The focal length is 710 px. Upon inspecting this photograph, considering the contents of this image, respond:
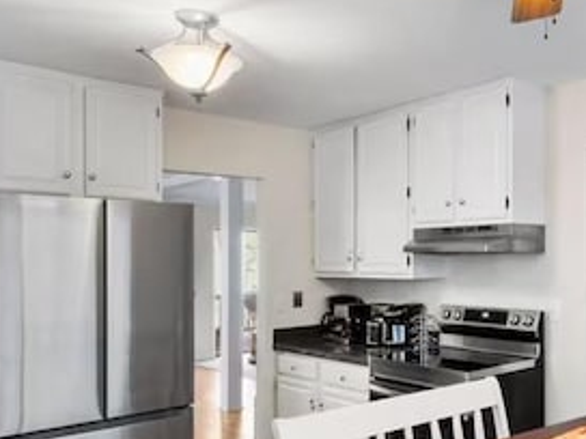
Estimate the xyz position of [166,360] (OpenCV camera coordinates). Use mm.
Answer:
(-561, 650, 3554)

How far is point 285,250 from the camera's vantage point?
489cm

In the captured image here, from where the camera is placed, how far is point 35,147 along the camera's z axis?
11.8ft

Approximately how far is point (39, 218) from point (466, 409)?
2012mm

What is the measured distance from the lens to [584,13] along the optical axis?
240 centimetres

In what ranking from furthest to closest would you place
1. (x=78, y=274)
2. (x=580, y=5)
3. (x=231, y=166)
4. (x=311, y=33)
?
(x=231, y=166) → (x=78, y=274) → (x=311, y=33) → (x=580, y=5)

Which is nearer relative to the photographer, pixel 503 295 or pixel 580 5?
pixel 580 5

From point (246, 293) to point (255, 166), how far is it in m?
3.99

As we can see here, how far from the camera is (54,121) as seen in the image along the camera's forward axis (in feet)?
11.9

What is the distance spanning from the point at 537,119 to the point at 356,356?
1.67 m

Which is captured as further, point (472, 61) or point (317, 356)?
point (317, 356)

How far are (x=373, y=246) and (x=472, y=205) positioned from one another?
90 cm

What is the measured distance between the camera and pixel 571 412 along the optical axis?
3.45 metres

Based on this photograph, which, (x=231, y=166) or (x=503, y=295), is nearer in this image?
(x=503, y=295)

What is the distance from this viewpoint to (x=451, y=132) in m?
3.79

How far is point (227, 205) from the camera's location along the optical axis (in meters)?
6.77

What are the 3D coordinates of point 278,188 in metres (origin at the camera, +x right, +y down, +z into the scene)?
(-0.07, -0.22, 4.87)

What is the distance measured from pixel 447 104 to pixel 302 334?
1.90 meters

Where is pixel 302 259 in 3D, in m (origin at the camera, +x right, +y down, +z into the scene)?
(0.09, 0.27, 4.96)

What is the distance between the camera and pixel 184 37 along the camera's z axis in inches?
109

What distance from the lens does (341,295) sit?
504 cm

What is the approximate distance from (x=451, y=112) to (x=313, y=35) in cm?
125

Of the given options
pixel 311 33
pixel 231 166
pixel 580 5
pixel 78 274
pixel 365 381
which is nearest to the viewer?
pixel 580 5
